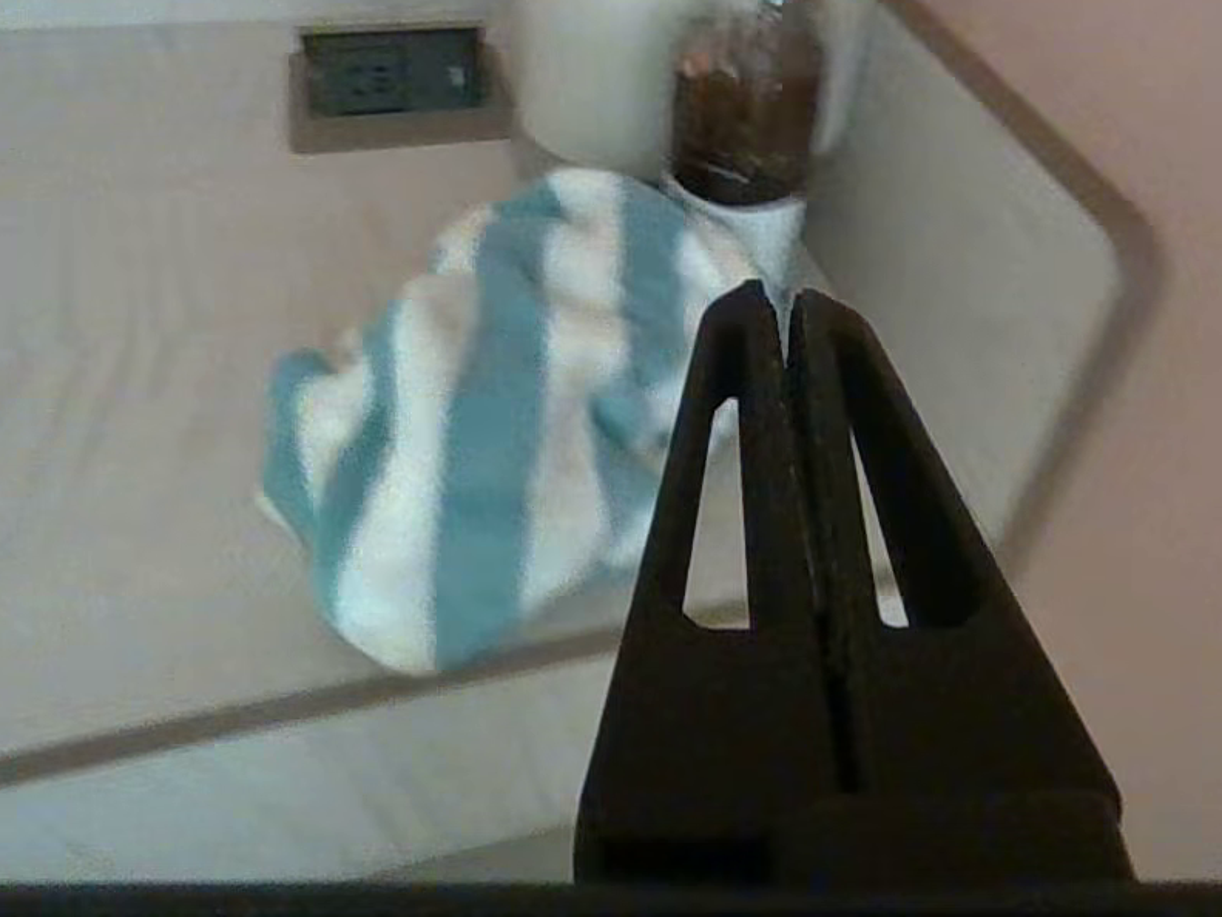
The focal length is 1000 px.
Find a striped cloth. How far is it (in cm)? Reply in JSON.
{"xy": [465, 459], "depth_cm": 31.3}
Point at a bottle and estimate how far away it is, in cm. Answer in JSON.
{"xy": [752, 47], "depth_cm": 37.8}
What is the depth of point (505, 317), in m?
0.336
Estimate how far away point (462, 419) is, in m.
0.316
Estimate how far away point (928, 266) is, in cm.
43.2
